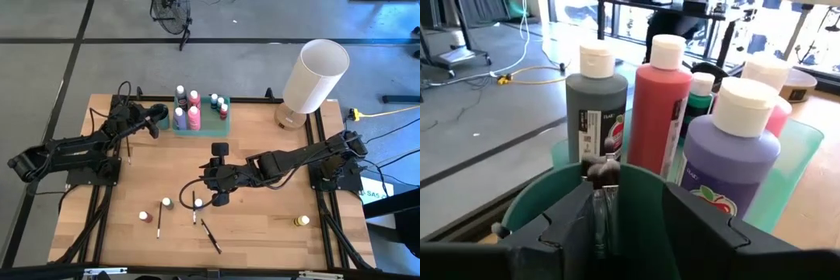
which direction should the robot hand go, and how much, to face the thin brush at pixel x=600, y=194 straight on
Report lengths in centimetres. Answer in a sentence.
Correction is 1.2 centimetres left and 0.9 centimetres down.
How far forward is the thin brush at pixel x=600, y=194, measured from the fingertips along where the gripper points in centimetres? Tell me briefly.
1.5 centimetres or so.
